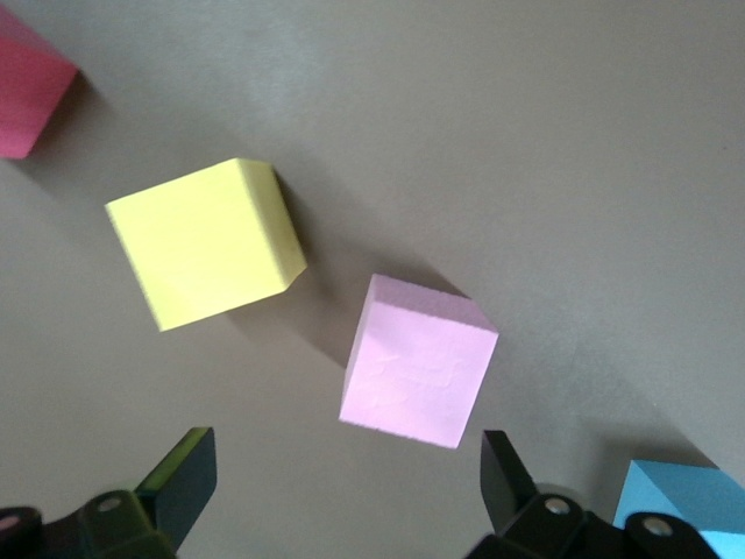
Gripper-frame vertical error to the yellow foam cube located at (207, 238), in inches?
The gripper's vertical error to the yellow foam cube located at (207, 238), expressed in its own frame, is 3.1 inches up.
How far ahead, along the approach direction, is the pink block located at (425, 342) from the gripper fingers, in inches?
Close to 1.8 inches.
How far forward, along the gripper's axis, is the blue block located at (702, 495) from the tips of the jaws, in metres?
Roughly 0.087 metres ahead of the tips.
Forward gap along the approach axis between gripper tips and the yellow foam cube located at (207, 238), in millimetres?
Looks like 36 millimetres.
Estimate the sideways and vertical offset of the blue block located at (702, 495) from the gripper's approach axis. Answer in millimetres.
The in-plane displacement from the gripper axis to the blue block located at (702, 495) amounts to 197 millimetres right and 67 millimetres down.
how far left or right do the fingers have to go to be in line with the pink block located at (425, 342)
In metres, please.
From here, 0.033 metres right.
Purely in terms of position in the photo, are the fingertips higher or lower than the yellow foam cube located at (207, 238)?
In the photo, the fingertips appear lower than the yellow foam cube located at (207, 238).
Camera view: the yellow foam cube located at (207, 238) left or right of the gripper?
For the yellow foam cube located at (207, 238), it's left.
